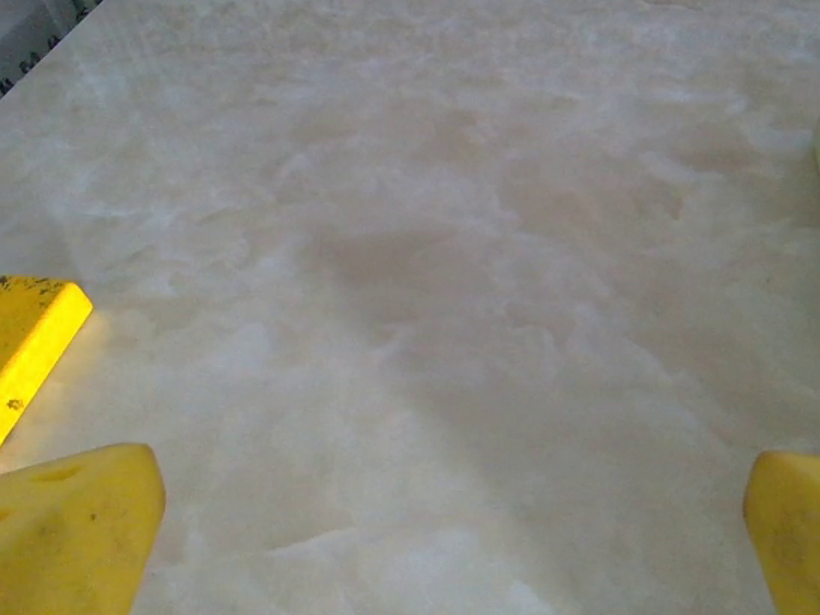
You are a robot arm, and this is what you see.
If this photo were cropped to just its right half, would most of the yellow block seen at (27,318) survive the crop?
no
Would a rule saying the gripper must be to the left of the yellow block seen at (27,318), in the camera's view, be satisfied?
no
